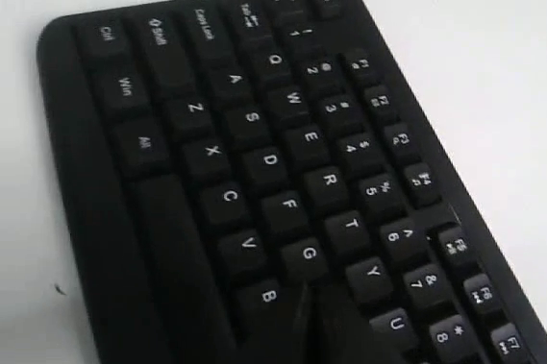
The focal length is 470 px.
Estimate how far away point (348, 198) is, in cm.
17.6
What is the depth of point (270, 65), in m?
0.192
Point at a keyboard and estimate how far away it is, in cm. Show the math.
Pixel: (248, 151)
Edges: (81, 279), (477, 212)
Apparent span = sqrt((477 - 81)^2 + (279 - 212)^2) = 402 px
Actual span: about 14.6 cm
Depth = focal length * actual span / apparent span = 470 * 14.6 / 402 = 17.1 cm
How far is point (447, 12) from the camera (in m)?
0.256
